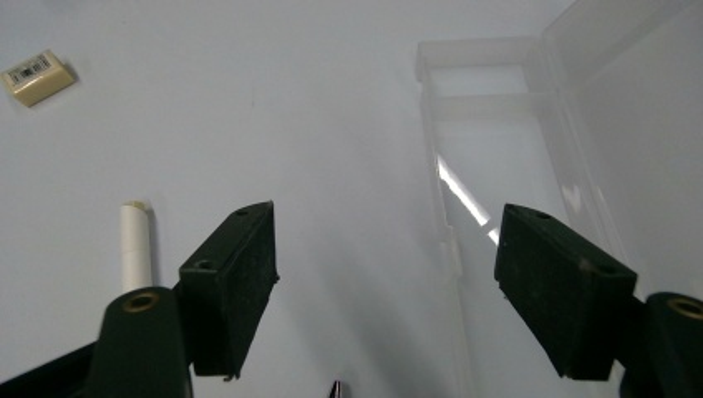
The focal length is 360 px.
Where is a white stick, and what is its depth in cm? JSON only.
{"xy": [133, 213], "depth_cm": 18.2}
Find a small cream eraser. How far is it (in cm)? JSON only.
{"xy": [40, 77], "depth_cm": 22.3}
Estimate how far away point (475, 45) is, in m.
0.235
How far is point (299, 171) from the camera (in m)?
0.202
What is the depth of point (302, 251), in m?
0.183
